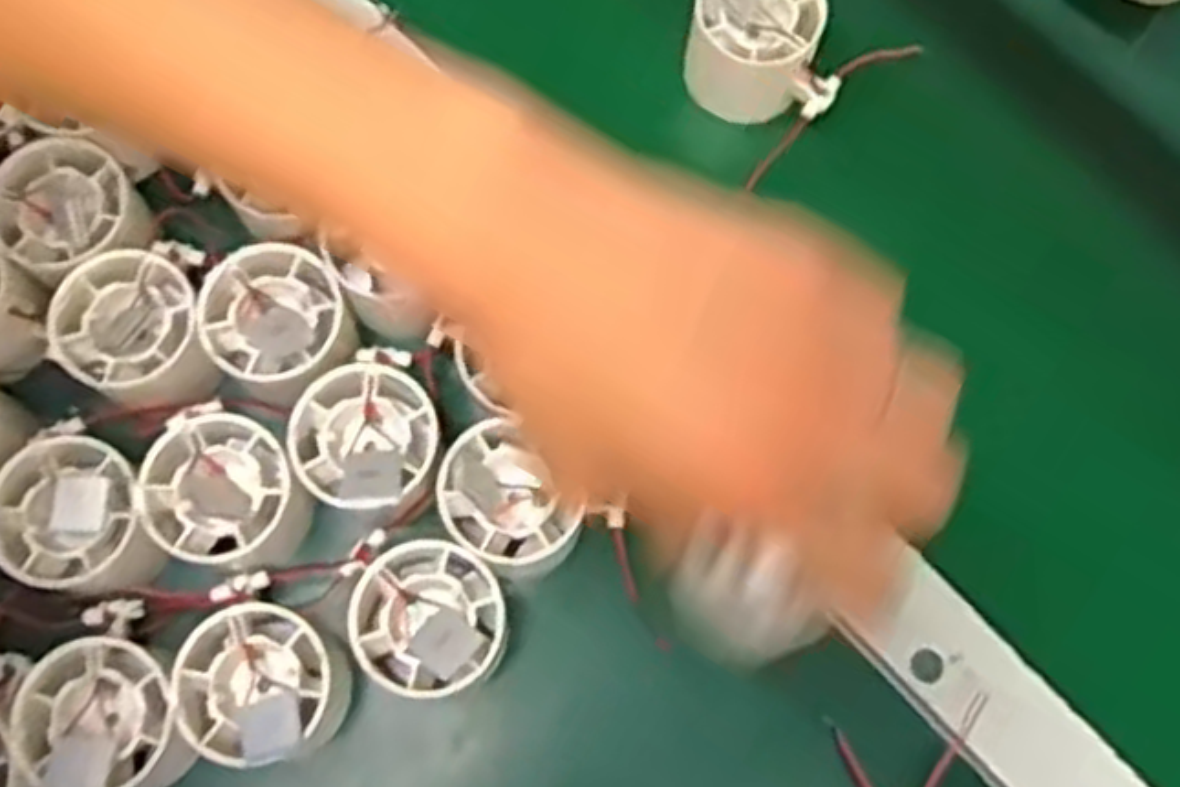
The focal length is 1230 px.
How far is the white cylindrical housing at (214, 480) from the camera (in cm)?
47.1
